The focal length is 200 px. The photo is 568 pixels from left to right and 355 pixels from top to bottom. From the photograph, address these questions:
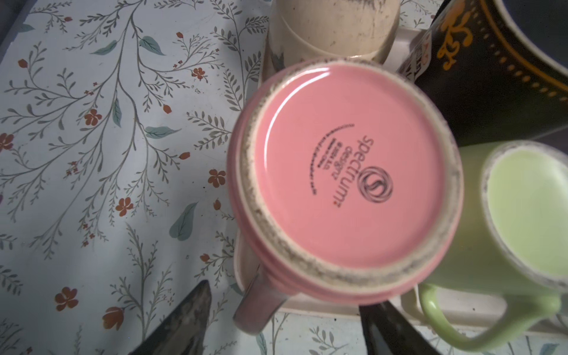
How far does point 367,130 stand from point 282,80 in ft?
0.111

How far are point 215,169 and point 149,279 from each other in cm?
9.9

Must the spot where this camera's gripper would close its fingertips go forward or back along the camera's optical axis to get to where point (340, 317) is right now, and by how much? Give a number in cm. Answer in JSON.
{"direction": "forward", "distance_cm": 6.8}

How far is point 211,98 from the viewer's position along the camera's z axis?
20.2cm

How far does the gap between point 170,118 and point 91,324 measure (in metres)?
0.169

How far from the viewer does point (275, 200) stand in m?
0.059

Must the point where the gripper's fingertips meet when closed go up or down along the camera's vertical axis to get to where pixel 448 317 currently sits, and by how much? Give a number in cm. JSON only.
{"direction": "down", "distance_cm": 5.9}

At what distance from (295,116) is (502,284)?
0.111 m

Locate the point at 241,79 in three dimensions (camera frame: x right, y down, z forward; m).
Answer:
(-0.044, -0.096, 0.208)

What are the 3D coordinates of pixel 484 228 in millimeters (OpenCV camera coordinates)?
(82, 19, 81)

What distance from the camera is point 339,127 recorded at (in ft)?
0.224

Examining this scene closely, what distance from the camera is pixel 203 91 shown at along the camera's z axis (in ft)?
0.664

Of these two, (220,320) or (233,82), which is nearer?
(220,320)

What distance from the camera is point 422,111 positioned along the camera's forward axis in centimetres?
7.1

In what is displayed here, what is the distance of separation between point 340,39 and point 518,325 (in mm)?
167

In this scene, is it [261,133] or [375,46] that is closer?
[261,133]

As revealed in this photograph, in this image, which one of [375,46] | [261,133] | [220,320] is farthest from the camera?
[220,320]

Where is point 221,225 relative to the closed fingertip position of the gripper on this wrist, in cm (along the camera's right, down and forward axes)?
(-5.5, -1.1, 7.9)

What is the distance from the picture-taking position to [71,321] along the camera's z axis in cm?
15.2

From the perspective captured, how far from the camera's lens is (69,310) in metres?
0.154

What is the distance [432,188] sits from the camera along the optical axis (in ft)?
0.215

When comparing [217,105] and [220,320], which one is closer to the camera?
[220,320]

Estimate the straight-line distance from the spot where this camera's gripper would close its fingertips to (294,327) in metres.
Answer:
0.090

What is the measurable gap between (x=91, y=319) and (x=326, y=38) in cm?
25.7

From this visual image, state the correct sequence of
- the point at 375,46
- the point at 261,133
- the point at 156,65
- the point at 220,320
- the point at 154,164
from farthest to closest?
the point at 156,65 > the point at 154,164 > the point at 220,320 > the point at 375,46 > the point at 261,133

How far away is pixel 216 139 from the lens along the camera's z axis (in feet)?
0.630

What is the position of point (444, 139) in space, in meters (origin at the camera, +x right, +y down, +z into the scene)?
(0.056, -0.012, 0.069)
